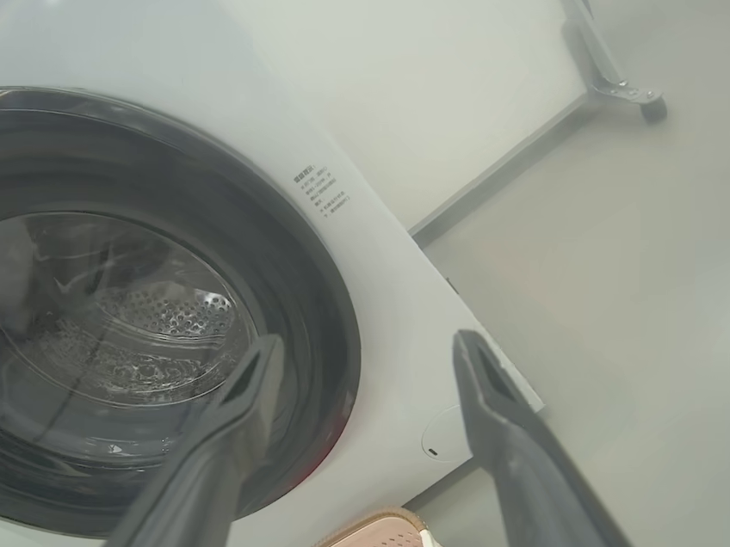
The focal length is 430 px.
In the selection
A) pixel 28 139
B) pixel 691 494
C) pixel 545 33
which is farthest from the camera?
pixel 545 33

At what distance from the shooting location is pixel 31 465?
403 mm

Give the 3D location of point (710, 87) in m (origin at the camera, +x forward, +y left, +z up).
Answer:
(0.652, -0.528, 0.286)

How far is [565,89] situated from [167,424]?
1.01 meters

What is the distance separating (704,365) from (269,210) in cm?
49.2

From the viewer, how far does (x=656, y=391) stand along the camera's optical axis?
48.0 cm

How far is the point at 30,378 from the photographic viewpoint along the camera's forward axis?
412 millimetres

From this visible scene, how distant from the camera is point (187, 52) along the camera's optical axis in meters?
0.30

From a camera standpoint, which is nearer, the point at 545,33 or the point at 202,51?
the point at 202,51

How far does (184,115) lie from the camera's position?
31.4 centimetres

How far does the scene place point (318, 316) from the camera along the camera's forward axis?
0.38m

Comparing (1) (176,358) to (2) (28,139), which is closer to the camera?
(2) (28,139)

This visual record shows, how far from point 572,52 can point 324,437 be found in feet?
3.09

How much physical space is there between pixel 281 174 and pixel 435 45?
2.125 feet

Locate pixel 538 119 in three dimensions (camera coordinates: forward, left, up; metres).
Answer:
(0.972, -0.387, 0.344)

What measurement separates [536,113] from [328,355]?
82.5cm

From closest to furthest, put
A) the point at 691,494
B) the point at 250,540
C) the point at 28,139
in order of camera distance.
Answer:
the point at 28,139 → the point at 691,494 → the point at 250,540

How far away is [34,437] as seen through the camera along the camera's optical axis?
41.8 centimetres

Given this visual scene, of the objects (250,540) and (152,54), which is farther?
(250,540)

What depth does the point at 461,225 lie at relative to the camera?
3.443 ft

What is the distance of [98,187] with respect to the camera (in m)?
0.32

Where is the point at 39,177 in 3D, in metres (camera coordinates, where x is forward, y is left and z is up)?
(0.312, 0.241, 0.071)

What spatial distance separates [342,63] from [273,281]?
602mm
